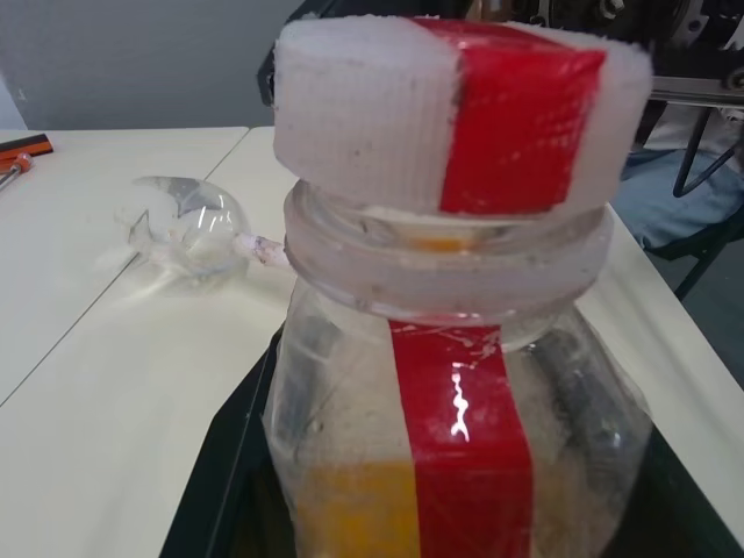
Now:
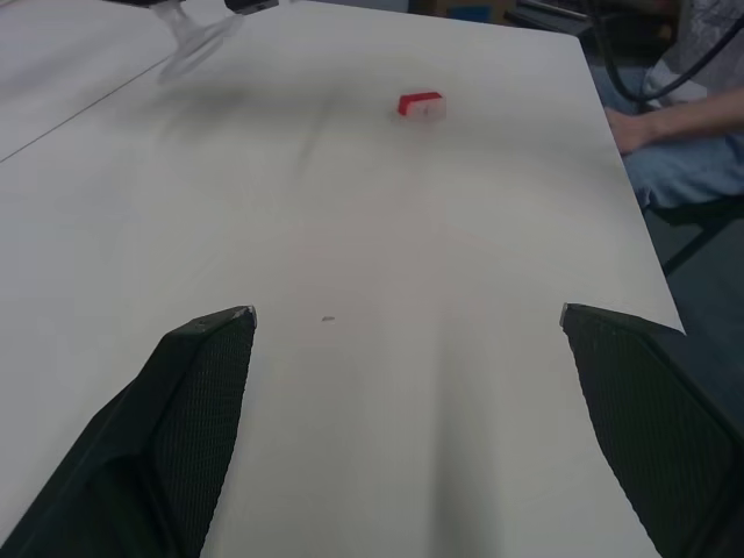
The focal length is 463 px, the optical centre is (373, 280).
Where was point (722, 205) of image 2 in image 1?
[710, 233]
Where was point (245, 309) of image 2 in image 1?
on the gripper
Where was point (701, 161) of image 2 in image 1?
[681, 198]
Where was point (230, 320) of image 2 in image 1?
on the gripper
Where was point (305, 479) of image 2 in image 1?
out of view
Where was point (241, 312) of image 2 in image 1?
on the gripper
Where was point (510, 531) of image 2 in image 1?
out of view
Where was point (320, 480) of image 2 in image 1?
out of view
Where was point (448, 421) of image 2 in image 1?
out of view
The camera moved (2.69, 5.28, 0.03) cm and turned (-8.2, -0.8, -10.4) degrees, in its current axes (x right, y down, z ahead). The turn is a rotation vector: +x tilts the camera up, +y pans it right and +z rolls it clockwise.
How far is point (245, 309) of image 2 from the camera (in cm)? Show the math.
Same point in image 1: it moves with the camera, so can't triangulate
Depth by eye ≈ 10.0 cm
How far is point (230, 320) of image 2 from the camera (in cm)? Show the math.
Same point in image 1: it moves with the camera, so can't triangulate
Depth by eye ≈ 8.9 cm
